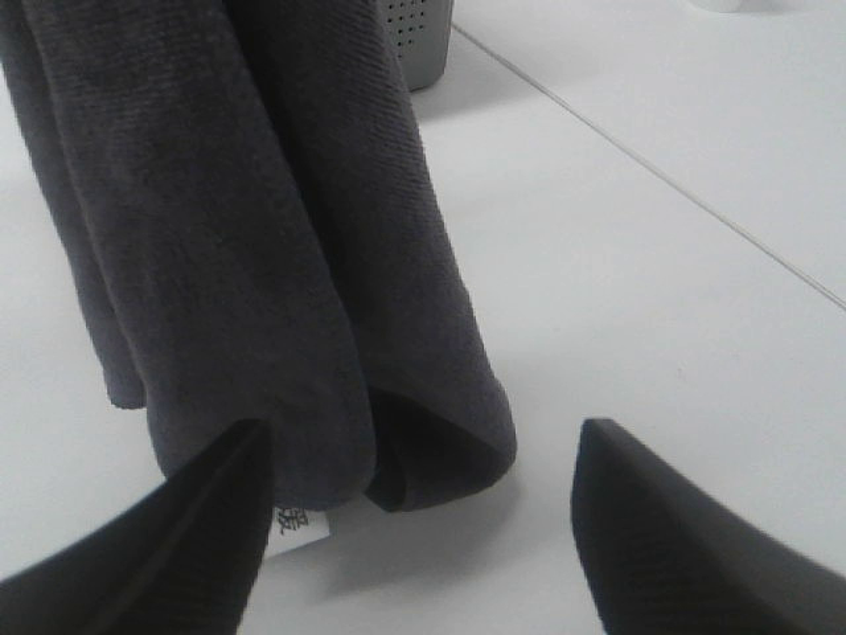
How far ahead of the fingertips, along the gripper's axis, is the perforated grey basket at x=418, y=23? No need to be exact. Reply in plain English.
39 cm in the pointing direction.
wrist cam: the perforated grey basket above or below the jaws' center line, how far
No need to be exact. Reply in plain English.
About 8 cm up.
